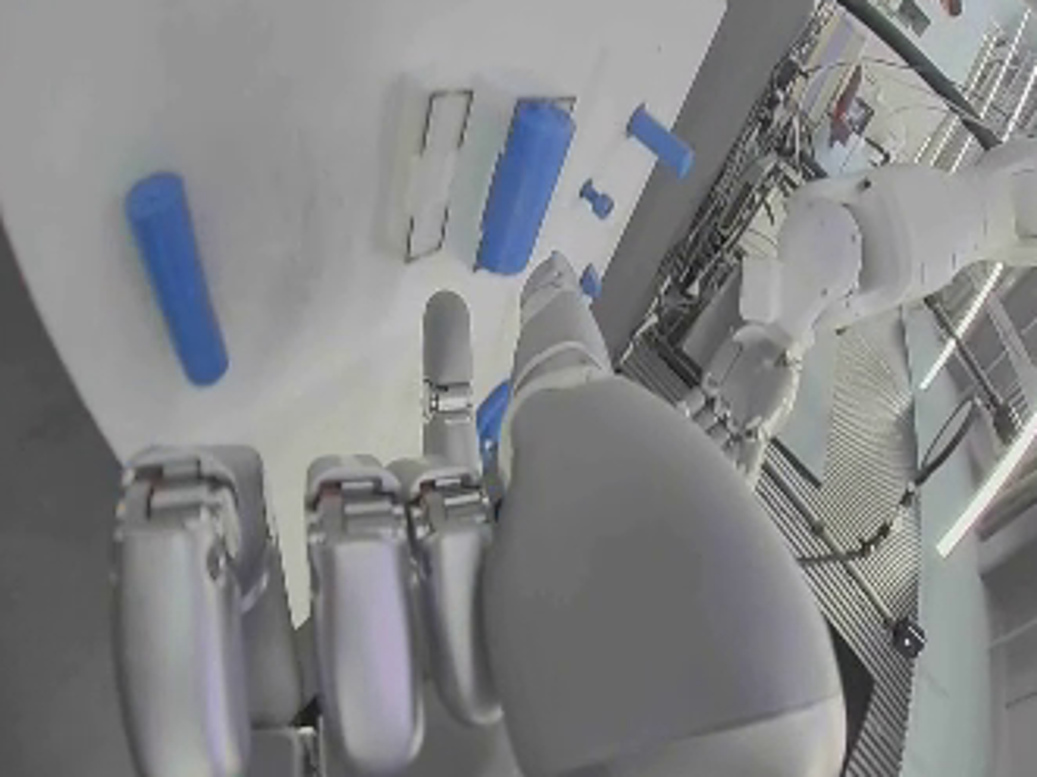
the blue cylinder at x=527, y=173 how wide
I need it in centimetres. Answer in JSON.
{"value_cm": 2}
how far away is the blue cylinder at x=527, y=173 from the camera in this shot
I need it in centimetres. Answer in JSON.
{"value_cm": 15}
